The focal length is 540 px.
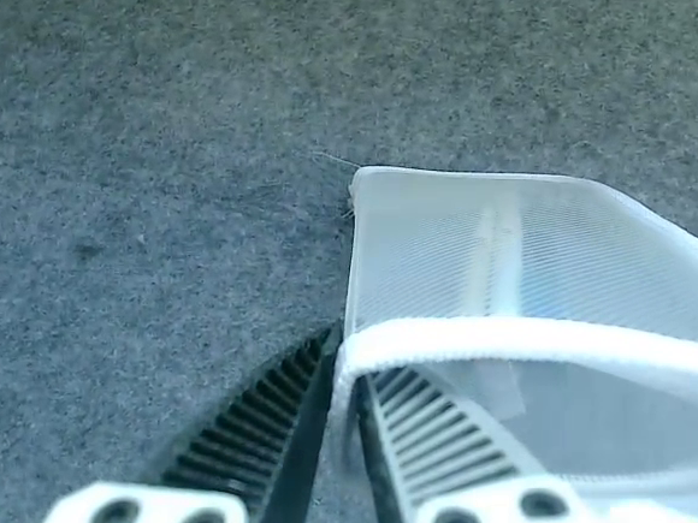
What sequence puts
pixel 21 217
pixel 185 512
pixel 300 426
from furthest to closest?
pixel 21 217 > pixel 300 426 > pixel 185 512

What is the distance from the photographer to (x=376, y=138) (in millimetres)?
306

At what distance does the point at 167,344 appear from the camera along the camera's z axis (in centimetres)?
28.4

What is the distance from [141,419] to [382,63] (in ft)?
0.772

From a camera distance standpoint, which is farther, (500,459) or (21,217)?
(21,217)

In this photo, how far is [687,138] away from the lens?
29.1cm

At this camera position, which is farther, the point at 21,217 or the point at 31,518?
the point at 21,217

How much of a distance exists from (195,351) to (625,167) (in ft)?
0.809

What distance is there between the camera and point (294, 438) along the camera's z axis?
3.85 inches

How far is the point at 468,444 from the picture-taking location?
0.294 ft

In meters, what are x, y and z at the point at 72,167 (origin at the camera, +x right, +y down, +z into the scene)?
(-0.159, -0.054, 0.317)

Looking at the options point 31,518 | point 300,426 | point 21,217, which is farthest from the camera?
point 21,217

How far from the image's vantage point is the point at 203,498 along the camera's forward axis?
7.7 cm

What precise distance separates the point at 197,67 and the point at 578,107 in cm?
22.2

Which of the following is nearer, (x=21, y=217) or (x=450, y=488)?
(x=450, y=488)

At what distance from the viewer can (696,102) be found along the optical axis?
0.974ft

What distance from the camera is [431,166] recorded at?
0.979 feet

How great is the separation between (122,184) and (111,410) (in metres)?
0.124

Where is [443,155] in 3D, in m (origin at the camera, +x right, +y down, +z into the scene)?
(0.052, -0.059, 0.300)

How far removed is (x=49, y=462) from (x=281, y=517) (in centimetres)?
23.7

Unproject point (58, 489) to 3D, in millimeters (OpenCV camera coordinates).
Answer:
(-141, 111, 268)

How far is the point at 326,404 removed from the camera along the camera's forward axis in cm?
11.8

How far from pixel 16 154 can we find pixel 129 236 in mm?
91
